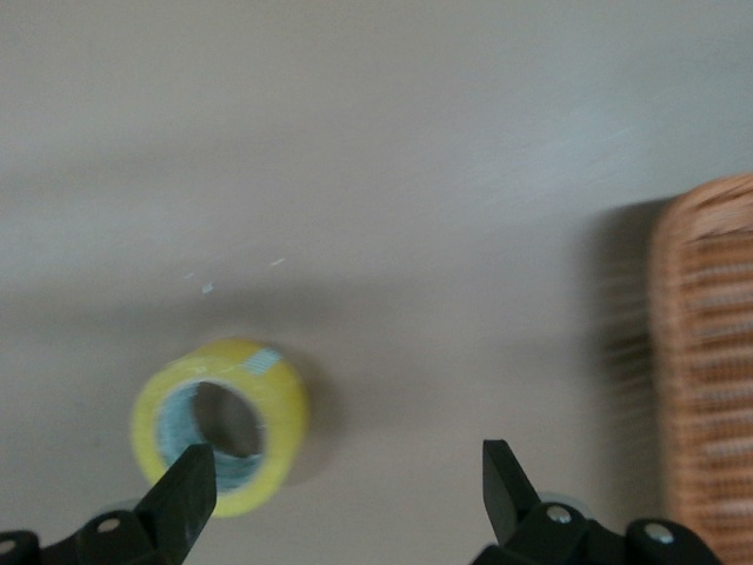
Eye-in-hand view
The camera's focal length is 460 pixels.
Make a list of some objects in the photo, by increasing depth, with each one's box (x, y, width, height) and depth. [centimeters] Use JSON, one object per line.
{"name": "yellow tape roll", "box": [132, 339, 176, 178], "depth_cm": 28.0}
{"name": "brown wicker basket", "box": [651, 174, 102, 391], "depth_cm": 28.3}

